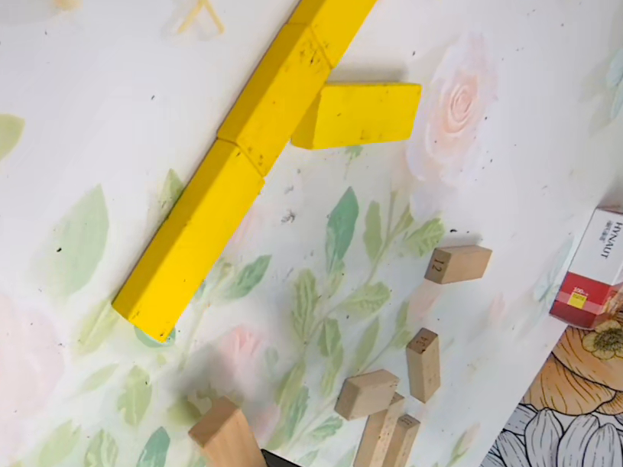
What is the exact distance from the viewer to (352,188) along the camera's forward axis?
1.143ft

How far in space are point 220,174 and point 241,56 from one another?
0.167 feet

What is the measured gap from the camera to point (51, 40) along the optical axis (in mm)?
171

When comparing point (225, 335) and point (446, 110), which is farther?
point (446, 110)

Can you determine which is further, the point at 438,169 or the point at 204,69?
the point at 438,169

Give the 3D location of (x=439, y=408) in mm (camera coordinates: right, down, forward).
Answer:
(129, 180, 614)

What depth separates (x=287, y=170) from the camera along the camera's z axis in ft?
0.96

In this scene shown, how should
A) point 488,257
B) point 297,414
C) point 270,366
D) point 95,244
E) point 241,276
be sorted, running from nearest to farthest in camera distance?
point 95,244
point 241,276
point 270,366
point 297,414
point 488,257

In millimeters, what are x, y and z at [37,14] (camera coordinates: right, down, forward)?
(-92, -72, 165)

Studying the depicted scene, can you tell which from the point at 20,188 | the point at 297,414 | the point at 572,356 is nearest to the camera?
the point at 20,188

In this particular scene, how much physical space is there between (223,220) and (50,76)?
100mm

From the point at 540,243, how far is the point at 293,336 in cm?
39.6

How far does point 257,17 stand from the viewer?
0.804ft

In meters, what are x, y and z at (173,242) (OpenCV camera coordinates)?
(-0.062, 0.003, 0.227)

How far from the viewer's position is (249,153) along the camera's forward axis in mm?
246

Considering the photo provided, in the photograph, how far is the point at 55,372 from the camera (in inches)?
8.23

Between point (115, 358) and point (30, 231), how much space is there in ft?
0.26

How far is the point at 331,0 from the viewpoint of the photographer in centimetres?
25.8

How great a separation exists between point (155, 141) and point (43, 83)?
0.182ft

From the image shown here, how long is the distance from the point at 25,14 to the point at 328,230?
0.716ft

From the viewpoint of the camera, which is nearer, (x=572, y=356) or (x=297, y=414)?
(x=297, y=414)

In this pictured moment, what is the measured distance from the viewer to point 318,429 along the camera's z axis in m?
0.42

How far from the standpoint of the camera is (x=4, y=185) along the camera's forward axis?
0.17 m
